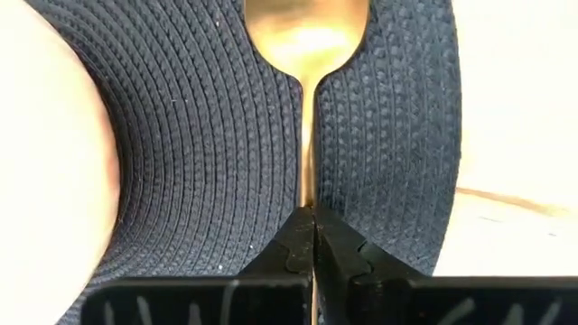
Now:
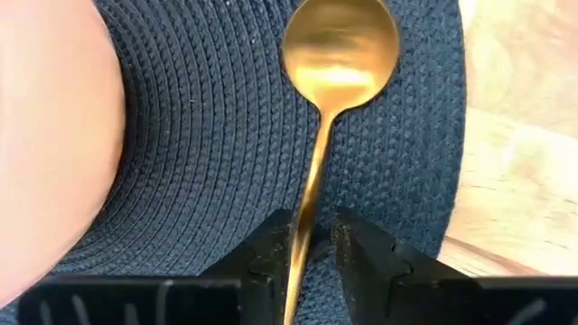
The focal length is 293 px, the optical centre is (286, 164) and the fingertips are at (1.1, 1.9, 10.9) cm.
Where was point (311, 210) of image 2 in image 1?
[313, 188]
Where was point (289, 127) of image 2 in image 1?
[274, 107]
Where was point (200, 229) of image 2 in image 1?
[212, 224]
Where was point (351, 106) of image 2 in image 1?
[331, 70]
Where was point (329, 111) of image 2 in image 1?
[309, 81]
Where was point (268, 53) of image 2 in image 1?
[235, 33]
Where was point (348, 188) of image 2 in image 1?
[346, 157]
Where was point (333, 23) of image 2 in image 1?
out of view
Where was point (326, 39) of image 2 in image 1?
[290, 4]
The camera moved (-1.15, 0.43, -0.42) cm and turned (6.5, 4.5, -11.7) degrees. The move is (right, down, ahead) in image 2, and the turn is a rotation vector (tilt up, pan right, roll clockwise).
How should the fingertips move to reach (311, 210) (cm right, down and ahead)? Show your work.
Match in image 1: (313, 188)
Lens distortion: small
Corrected for the turn = (313, 188) rotated by (-6.5, -4.5, 11.7) degrees = (281, 224)
Shift in x = 281 − 311 = -30 px
Pixels from centre = 281 − 286 = -5 px
Depth = (focal length × move right − pixels from centre × move ahead) / shift = (293 × (-1.15) − (-5) × (-0.42)) / (-30) = (-336.95 − 2.1) / (-30) = -339.05 / (-30) = 11.3 cm
Right of the camera = (x − centre x) × depth / focal length = (311 − 286) × 11.3 / 293 = 1.0 cm
Down from the camera = (y − centre y) × depth / focal length = (210 − 164) × 11.3 / 293 = 1.8 cm
From the fingertips = (right, down, depth) − fingertips = (1.0, 1.8, 11.3) − (1.1, 1.9, 10.9) = (-0.1, -0.1, 0.4) cm
Is that point where the fingertips would close? yes
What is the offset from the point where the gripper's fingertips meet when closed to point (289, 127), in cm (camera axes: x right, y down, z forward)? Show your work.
Match in image 1: (274, 107)
Lens distortion: small
Corrected for the turn = (274, 107) rotated by (-6.5, -4.5, 11.7) degrees = (260, 137)
Shift in x = 260 − 289 = -29 px
Pixels from centre = 260 − 286 = -26 px
Depth = (focal length × move right − pixels from centre × move ahead) / shift = (293 × (-1.15) − (-26) × (-0.42)) / (-29) = (-336.95 − 10.92) / (-29) = -347.87 / (-29) = 12.0 cm
Right of the camera = (x − centre x) × depth / focal length = (289 − 286) × 12.0 / 293 = 0.1 cm
Down from the camera = (y − centre y) × depth / focal length = (127 − 164) × 12.0 / 293 = -1.5 cm
From the fingertips = (right, down, depth) − fingertips = (0.1, -1.5, 12.0) − (1.1, 1.9, 10.9) = (-1.0, -3.4, 1.1) cm
Is that point where the fingertips would close? no
